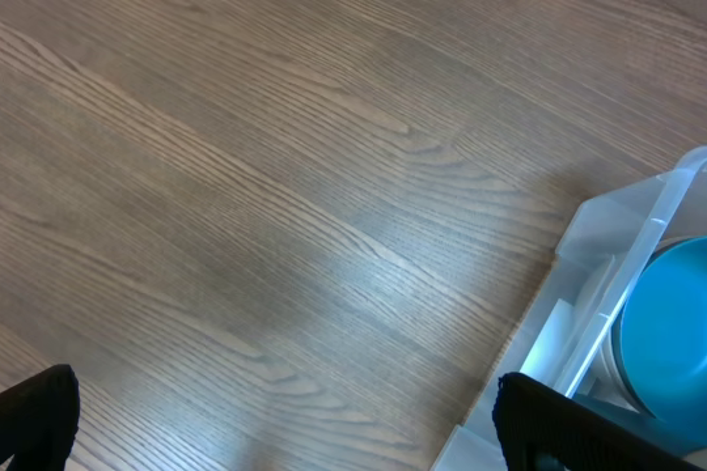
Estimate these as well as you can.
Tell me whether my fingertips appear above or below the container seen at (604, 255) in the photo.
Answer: The fingertips appear below the container seen at (604, 255) in the photo.
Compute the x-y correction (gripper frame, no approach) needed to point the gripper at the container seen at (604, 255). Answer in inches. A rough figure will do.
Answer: Go 11 in to the right and 4 in down.
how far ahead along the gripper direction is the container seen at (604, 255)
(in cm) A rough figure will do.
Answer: About 26 cm along the axis.
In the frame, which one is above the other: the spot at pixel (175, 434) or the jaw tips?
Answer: In the frame, the jaw tips are above the spot at pixel (175, 434).
